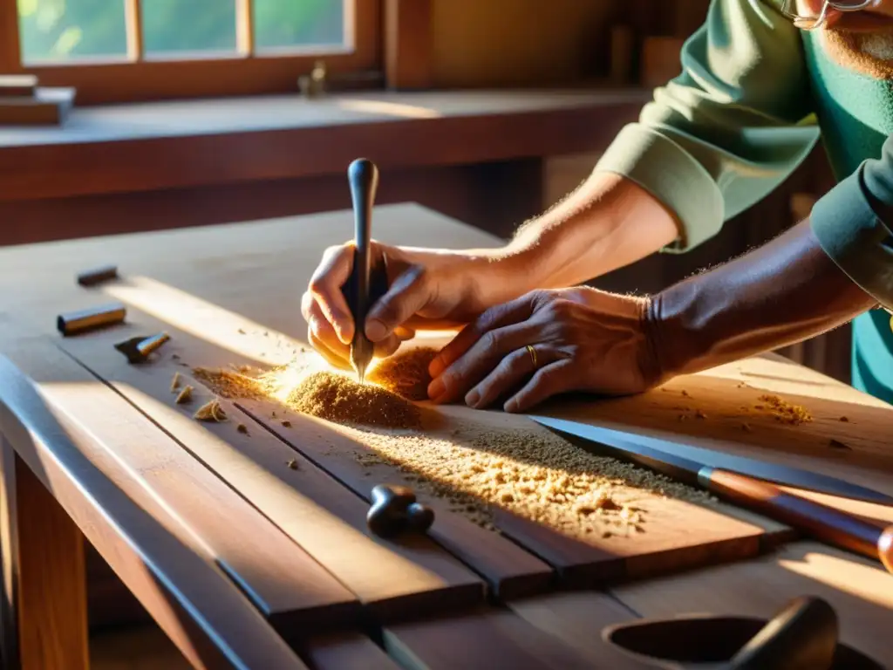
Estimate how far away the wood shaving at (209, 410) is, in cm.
120.3
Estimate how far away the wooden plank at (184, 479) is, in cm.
99.4
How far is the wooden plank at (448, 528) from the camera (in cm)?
96.6
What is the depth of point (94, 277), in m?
1.703
